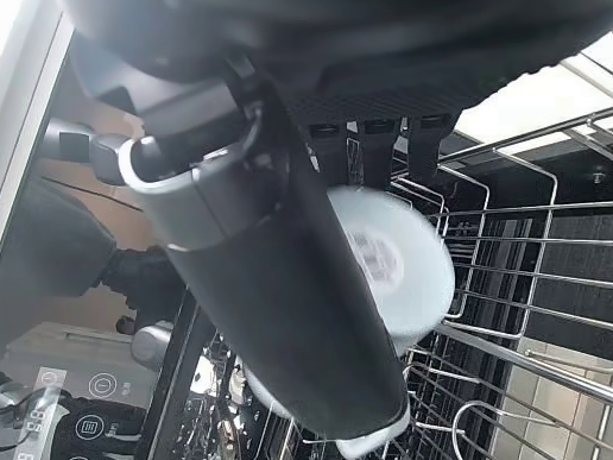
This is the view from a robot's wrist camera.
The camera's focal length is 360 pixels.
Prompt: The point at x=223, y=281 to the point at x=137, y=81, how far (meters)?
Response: 0.032 m

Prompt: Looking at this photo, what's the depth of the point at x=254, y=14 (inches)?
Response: 1.8 in

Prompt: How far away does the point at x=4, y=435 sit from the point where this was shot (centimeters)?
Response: 18.7 cm

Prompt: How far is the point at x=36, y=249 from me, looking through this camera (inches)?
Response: 7.5 in

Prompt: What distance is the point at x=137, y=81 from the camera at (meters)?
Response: 0.053 m

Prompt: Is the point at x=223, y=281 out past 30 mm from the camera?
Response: yes

